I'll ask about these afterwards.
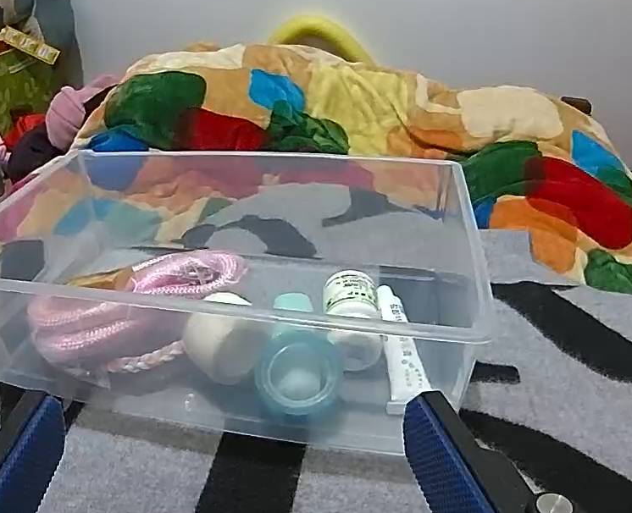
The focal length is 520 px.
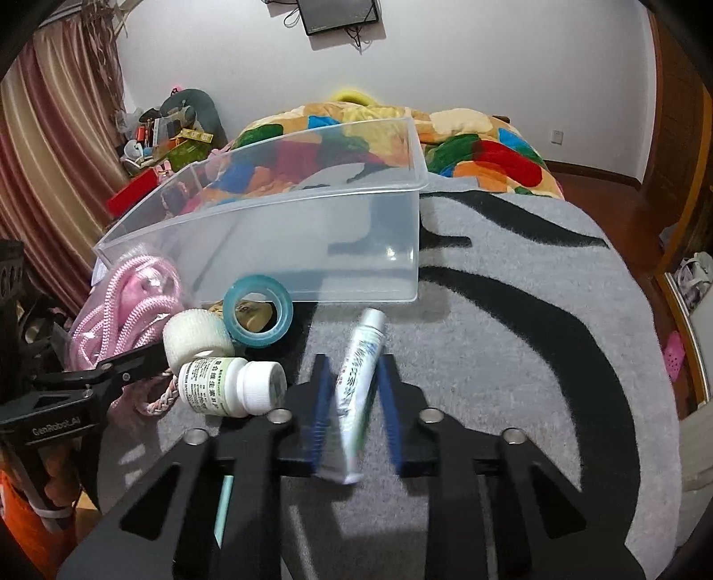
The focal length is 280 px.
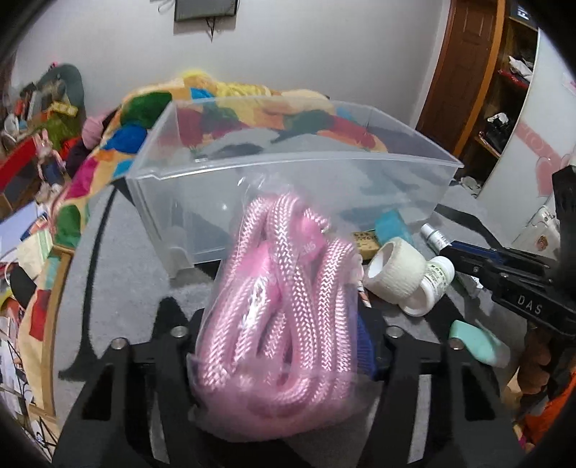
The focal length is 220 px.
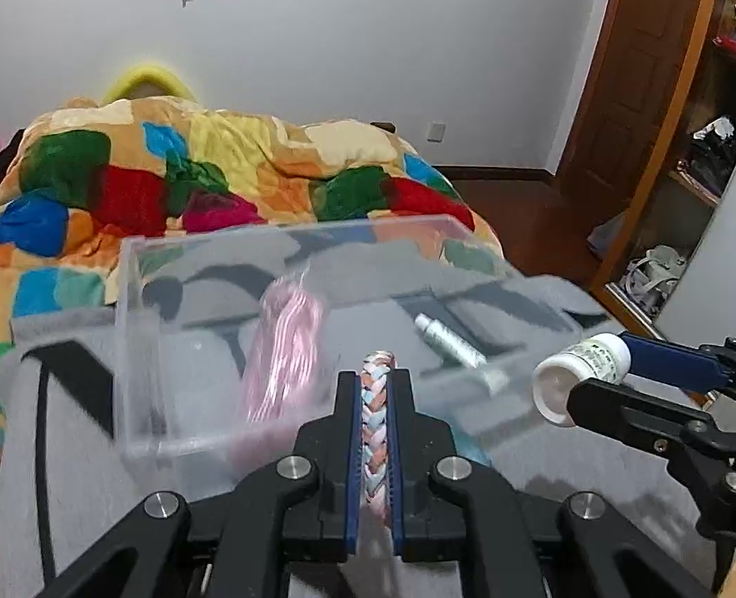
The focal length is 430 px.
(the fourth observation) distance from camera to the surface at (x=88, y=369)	24 centimetres
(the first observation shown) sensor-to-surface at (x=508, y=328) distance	28 centimetres
